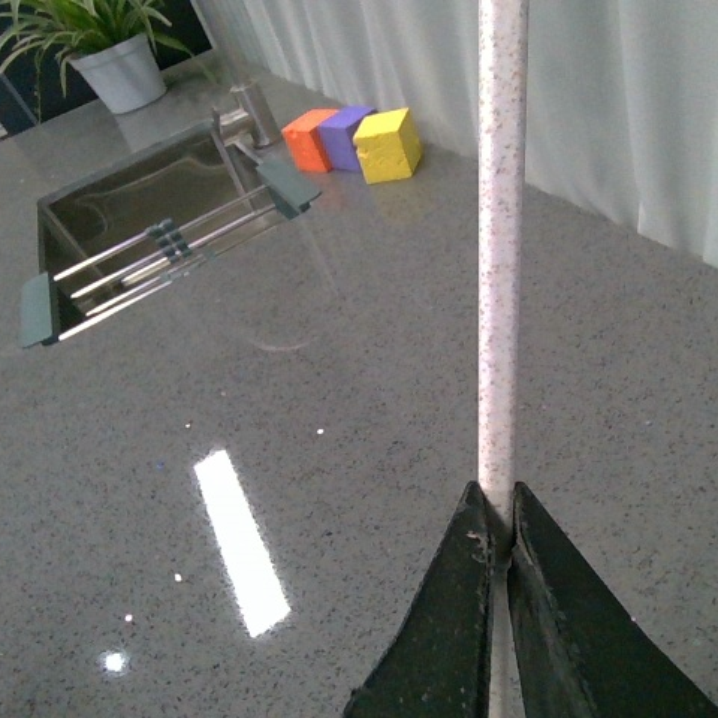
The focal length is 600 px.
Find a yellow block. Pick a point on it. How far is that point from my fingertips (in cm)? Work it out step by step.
Where the fingertips would meet: at (478, 499), depth ≈ 10.0 cm
Yellow block: at (386, 138), depth ≈ 69.9 cm
Ahead = object depth - fingertip depth = 69.9 - 10.0 = 59.9 cm
Right of the fingertips ≈ -6.1 cm
Down from the fingertips ≈ -29.1 cm
Total distance = √(ahead² + right² + down²) = √(59.9² + (-6.1)² + (-29.1)²) = 66.9 cm
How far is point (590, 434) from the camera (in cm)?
37.9
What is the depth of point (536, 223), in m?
0.583
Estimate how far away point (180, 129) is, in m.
1.173
